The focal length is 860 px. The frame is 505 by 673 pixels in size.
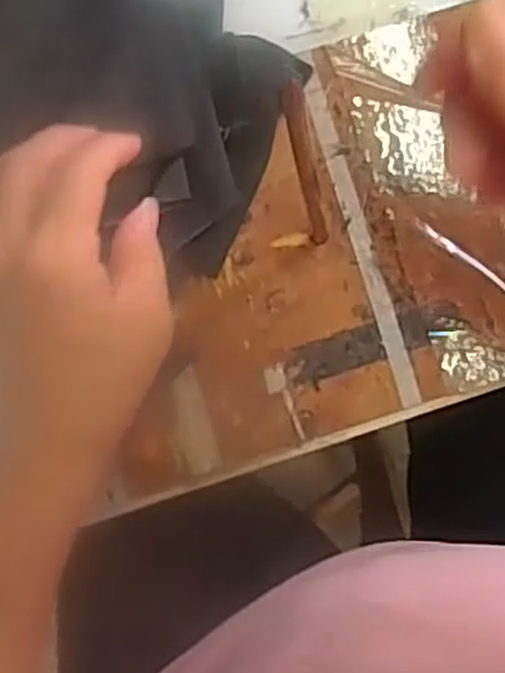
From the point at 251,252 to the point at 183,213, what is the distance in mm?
40

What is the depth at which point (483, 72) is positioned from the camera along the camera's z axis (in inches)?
8.61

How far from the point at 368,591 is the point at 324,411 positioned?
0.082 metres

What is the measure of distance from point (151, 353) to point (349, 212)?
0.139m

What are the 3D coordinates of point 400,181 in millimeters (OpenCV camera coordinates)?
(72, -75, 401)

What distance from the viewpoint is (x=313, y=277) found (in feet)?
1.327

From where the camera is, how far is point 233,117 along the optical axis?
395mm

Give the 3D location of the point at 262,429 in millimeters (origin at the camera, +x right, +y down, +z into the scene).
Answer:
(6, 42, 406)

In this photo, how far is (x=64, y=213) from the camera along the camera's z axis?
293mm

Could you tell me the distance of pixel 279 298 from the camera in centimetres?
40.5

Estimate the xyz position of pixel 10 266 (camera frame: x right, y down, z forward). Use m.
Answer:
(-0.080, -0.024, 0.289)

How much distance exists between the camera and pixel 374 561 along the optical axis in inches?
16.56

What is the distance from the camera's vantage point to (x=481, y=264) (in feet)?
1.310

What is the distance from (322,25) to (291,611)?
28.6 cm

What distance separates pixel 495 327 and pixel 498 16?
0.207m

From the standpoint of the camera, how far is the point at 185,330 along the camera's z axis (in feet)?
1.341

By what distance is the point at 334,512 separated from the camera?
982 mm
